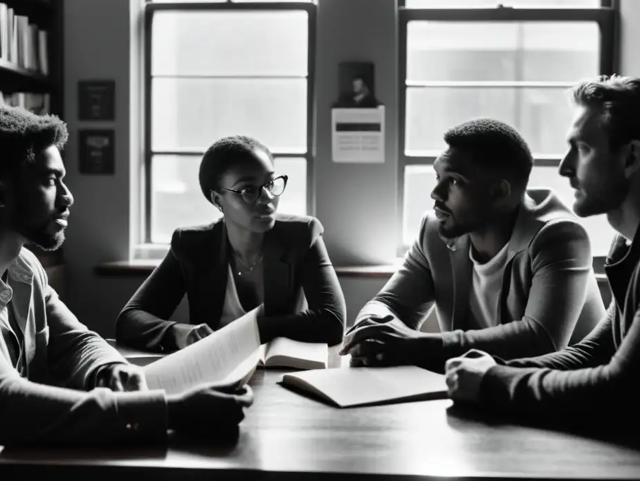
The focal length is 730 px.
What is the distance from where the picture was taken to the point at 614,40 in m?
3.72

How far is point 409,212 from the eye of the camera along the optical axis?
3.83 m

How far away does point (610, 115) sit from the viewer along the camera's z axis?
1.36 meters

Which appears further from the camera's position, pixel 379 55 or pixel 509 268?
pixel 379 55

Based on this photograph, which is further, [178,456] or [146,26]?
[146,26]

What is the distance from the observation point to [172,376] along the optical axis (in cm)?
143

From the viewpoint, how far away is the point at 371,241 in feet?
12.0

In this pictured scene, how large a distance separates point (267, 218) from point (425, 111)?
1.79 metres

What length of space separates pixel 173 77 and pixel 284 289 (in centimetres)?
198

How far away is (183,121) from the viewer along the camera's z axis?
12.8 ft

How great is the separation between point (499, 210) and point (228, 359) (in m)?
0.94

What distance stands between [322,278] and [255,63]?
1.91 metres

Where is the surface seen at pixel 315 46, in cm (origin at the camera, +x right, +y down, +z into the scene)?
(-2, -100, 378)

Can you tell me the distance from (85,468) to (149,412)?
0.44ft

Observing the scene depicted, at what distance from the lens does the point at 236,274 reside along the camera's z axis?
2.36 metres

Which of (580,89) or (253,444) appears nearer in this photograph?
(253,444)

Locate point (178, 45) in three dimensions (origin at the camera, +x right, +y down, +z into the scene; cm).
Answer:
(-75, -104, 389)

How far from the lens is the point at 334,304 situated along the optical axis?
2.21 meters

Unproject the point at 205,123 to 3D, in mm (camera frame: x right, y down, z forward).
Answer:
(-612, -624, 3889)

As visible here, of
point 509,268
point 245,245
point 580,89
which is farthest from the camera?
point 245,245

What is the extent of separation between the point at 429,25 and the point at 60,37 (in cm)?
188

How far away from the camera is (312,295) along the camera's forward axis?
228cm

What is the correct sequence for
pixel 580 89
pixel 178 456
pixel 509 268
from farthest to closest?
1. pixel 509 268
2. pixel 580 89
3. pixel 178 456
